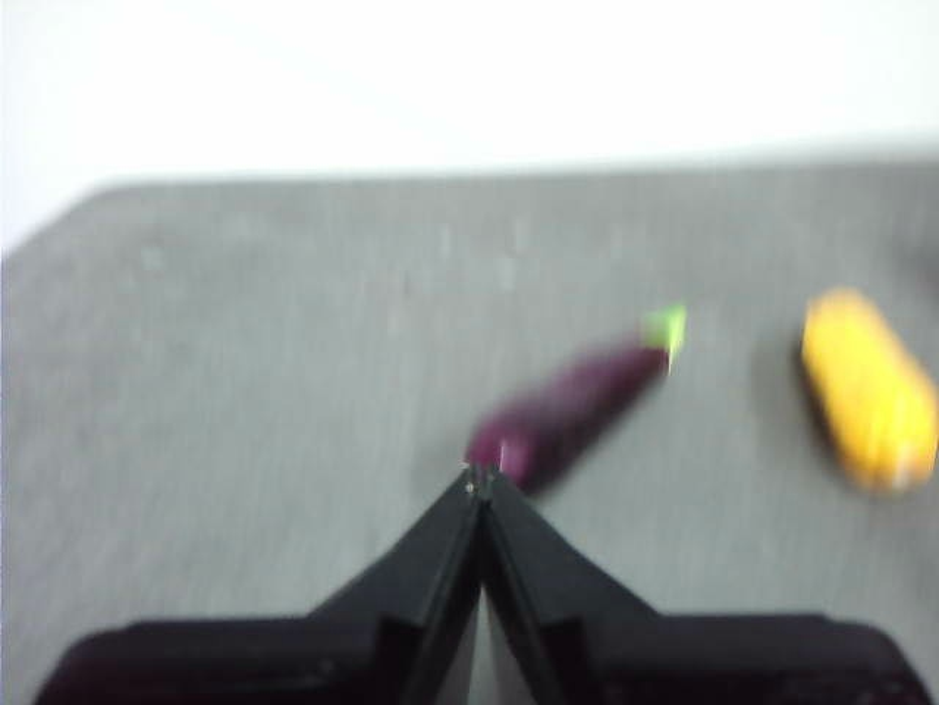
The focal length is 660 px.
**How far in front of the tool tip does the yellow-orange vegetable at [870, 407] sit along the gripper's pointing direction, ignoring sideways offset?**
~0.173m.

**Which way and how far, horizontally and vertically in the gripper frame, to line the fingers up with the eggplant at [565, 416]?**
Right: 0.040m and down: 0.066m.

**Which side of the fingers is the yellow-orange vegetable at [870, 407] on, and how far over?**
Right: 0.184m.

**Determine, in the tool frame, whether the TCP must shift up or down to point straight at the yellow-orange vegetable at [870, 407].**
Down.

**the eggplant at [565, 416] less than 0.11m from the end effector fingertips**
No.

